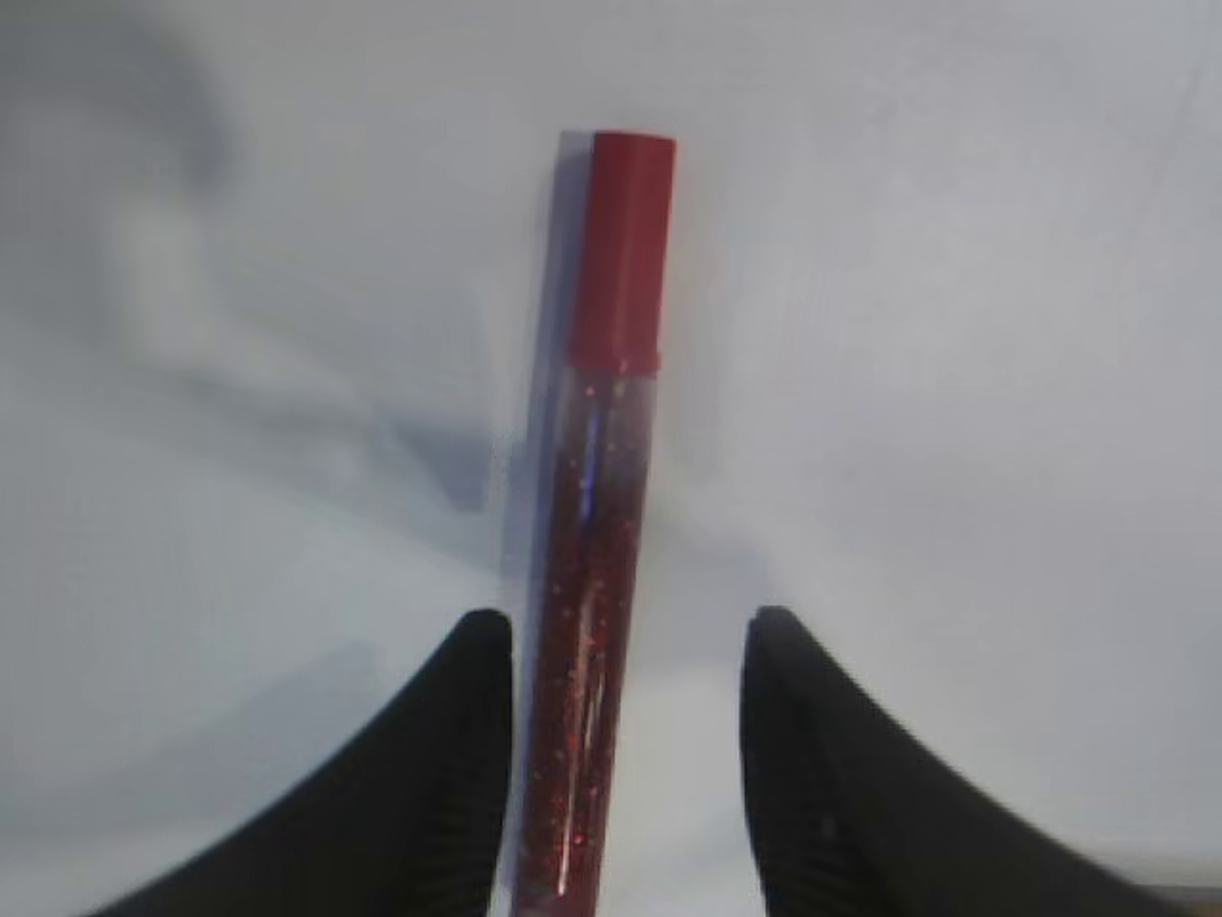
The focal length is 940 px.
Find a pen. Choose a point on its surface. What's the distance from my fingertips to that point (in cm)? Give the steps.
Where the fingertips would meet: pixel (628, 674), depth ≈ 12.0 cm
Pen: pixel (604, 419), depth ≈ 13.1 cm
Forward = object depth − fingertip depth = 13.1 − 12.0 = 1.1 cm
Right of the fingertips ≈ -0.3 cm
Down from the fingertips ≈ -3.3 cm
Distance = √(forward² + right² + down²) = √(1.1² + (-0.3)² + (-3.3)²) = 3.5 cm
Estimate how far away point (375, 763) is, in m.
0.082
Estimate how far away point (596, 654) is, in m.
0.137
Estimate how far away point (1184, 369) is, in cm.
14.5
